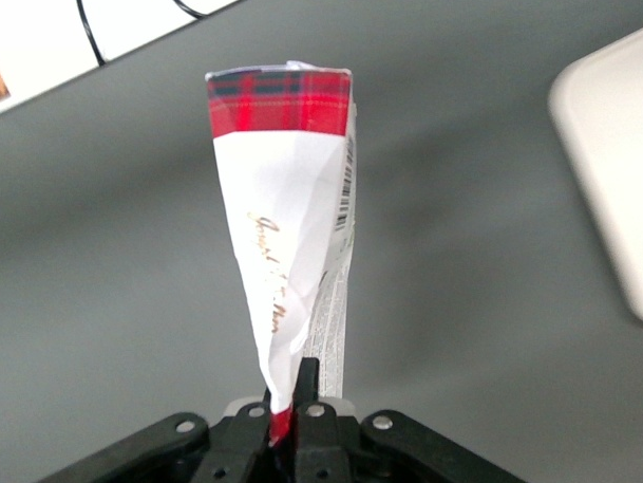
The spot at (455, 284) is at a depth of 0.389 metres.
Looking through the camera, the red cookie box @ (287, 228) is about 0.107 metres away.
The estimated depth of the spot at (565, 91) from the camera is 0.363 metres.
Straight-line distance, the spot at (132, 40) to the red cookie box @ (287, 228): 0.367 metres.
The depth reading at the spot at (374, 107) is 0.375 metres.
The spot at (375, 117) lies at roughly 0.376 metres from the camera.
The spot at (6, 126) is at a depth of 0.395 metres.
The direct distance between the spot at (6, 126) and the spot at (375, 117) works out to 0.354 metres.
